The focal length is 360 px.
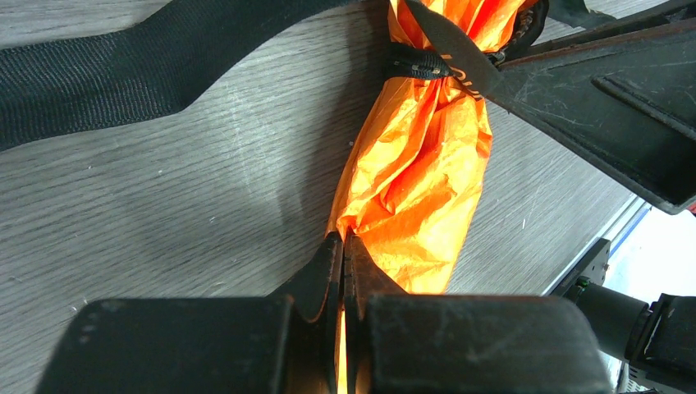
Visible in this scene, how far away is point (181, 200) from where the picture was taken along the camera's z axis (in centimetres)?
11.6

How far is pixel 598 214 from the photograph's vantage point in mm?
404

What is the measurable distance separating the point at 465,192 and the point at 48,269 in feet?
0.48

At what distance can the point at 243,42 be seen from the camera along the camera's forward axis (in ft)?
0.38

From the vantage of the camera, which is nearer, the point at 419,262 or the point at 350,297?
the point at 350,297

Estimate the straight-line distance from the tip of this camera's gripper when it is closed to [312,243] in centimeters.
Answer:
1.3

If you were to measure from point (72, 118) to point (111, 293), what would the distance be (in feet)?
0.17

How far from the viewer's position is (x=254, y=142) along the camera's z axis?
0.415 feet

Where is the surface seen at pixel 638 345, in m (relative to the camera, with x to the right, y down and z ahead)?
(0.262, 0.134, 0.317)

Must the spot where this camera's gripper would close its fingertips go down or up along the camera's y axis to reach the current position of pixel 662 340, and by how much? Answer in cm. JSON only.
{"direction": "down", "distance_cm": 10.5}

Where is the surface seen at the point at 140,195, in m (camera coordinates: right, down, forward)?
(-0.063, -0.001, 0.108)

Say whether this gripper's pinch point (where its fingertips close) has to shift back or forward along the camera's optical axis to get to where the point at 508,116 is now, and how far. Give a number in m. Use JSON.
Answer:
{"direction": "forward", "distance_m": 0.080}

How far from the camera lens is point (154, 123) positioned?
105 mm

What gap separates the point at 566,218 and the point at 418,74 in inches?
11.21

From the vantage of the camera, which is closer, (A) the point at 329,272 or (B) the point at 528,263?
(A) the point at 329,272

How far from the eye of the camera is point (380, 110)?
0.14 metres

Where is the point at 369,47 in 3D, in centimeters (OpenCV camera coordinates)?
(0.9, -6.3, 14.8)

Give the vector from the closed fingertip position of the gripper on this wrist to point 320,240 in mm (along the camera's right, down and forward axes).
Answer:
(-9, 0, 7)

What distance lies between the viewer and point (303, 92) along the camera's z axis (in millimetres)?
134

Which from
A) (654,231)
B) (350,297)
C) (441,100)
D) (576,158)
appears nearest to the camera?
(350,297)

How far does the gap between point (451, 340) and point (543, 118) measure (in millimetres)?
130

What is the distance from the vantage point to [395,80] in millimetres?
138

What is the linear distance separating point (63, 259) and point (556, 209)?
348mm

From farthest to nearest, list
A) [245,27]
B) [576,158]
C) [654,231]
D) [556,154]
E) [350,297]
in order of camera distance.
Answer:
[654,231], [576,158], [556,154], [245,27], [350,297]

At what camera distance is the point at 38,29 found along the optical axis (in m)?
0.09

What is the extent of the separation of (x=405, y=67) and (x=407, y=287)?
8.8 cm

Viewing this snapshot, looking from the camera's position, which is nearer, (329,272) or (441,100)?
(329,272)
